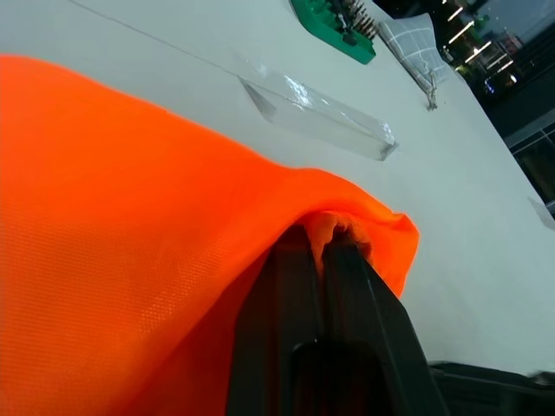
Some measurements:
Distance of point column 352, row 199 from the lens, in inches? About 3.8 inches.
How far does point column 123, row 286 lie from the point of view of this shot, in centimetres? About 7.1 centimetres.
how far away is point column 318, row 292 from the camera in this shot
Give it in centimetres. About 6.6 centimetres.
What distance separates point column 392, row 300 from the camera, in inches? About 2.6 inches.
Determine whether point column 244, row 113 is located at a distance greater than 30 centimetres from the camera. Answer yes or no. No.
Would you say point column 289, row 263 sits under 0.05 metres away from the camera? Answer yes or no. No.
